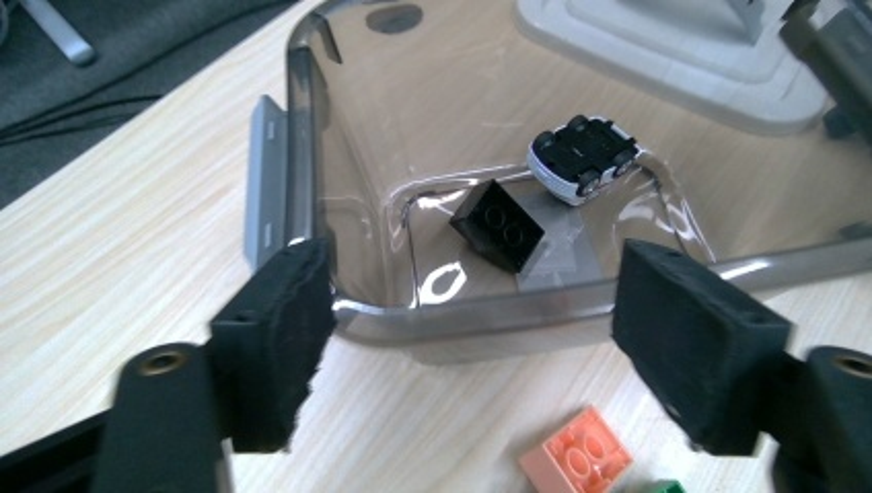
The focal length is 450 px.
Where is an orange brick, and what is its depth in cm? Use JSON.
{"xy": [572, 459], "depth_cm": 20.0}
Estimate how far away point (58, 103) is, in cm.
124.6
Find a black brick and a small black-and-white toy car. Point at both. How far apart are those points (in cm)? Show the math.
Black brick: at (498, 222), depth ≈ 25.8 cm
Small black-and-white toy car: at (585, 155), depth ≈ 25.8 cm
Offset across the image ≈ 6.4 cm
Depth offset = 25.8 − 25.8 = 0.0 cm
Total distance = √(offset across the image² + depth offset²) = √(6.4² + 0.0²) = 6.4 cm
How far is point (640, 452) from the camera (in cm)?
22.5
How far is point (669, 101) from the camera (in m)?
0.329
